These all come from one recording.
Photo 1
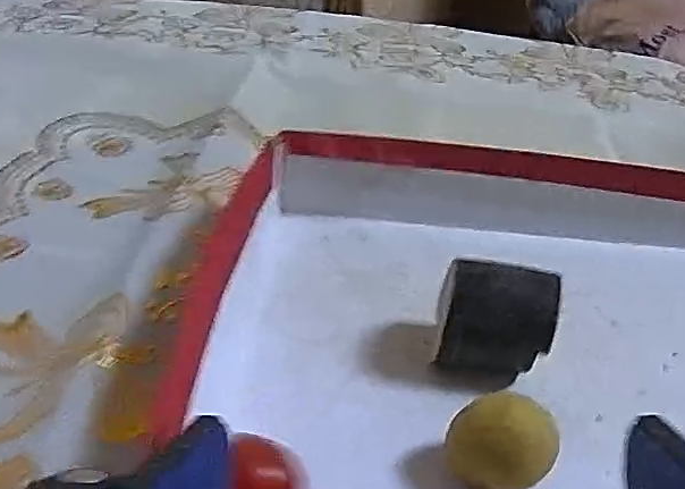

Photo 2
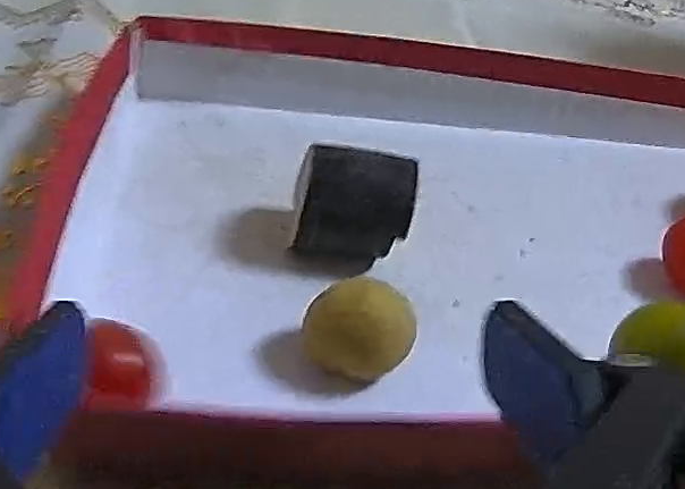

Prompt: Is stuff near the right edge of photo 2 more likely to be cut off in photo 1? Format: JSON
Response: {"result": "yes"}

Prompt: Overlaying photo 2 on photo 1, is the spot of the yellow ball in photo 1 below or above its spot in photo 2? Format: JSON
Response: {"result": "below"}

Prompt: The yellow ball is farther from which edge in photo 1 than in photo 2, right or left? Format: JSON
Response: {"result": "left"}

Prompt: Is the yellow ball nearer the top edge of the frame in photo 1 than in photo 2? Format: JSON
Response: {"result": "no"}

